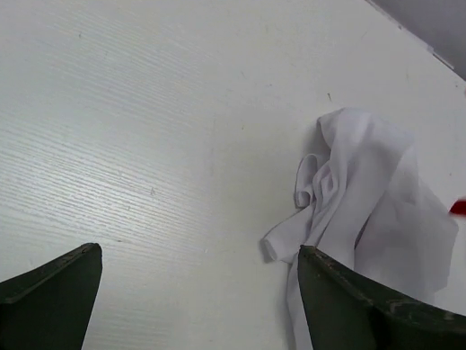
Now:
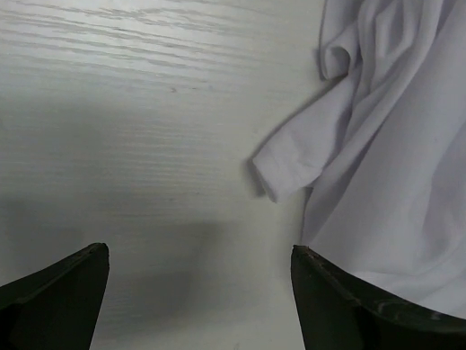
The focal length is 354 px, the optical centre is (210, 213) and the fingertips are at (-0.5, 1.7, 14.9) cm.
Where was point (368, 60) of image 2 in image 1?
[319, 198]
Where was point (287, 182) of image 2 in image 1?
[283, 250]
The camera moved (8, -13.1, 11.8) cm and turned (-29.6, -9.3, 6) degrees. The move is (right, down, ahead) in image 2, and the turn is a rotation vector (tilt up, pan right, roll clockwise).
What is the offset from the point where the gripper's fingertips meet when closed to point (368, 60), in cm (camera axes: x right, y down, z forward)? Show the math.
In image 1: (319, 198)
Lens distortion: small
Without the rotation = (319, 198) rotated by (29.6, 9.3, -6) degrees = (402, -38)
Shift in y = -38 − 60 = -98 px
Pixels from centre = -38 − 213 = -251 px
Depth = (focal length × move down − pixels from centre × move ahead) ÷ shift = (354 × (-13.1) − (-251) × 11.8) ÷ (-98) = (-4637.4 − (-2961.8)) ÷ (-98) = -1675.6 ÷ (-98) = 17.1 cm
Right of the camera = (x − centre x) × depth ÷ focal length = (368 − 210) × 17.1 ÷ 354 = 7.6 cm
Down from the camera = (y − centre y) × depth ÷ focal length = (60 − 213) × 17.1 ÷ 354 = -7.4 cm
From the fingertips = (right, down, depth) − fingertips = (7.6, -7.4, 17.1) − (-0.5, 1.7, 14.9) = (8.1, -9.1, 2.2) cm
Would the fingertips close on that exact spot? no
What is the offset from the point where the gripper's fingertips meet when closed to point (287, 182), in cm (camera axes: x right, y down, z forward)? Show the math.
In image 1: (283, 250)
Lens distortion: small
Without the rotation = (283, 250) rotated by (29.6, 9.3, -6) degrees = (350, 42)
Shift in y = 42 − 182 = -140 px
Pixels from centre = 42 − 213 = -171 px
Depth = (focal length × move down − pixels from centre × move ahead) ÷ shift = (354 × (-13.1) − (-171) × 11.8) ÷ (-140) = (-4637.4 − (-2017.8)) ÷ (-140) = -2619.6 ÷ (-140) = 18.7 cm
Right of the camera = (x − centre x) × depth ÷ focal length = (287 − 210) × 18.7 ÷ 354 = 4.1 cm
Down from the camera = (y − centre y) × depth ÷ focal length = (182 − 213) × 18.7 ÷ 354 = -1.6 cm
From the fingertips = (right, down, depth) − fingertips = (4.1, -1.6, 18.7) − (-0.5, 1.7, 14.9) = (4.6, -3.3, 3.8) cm
Would the fingertips close on that exact spot? no
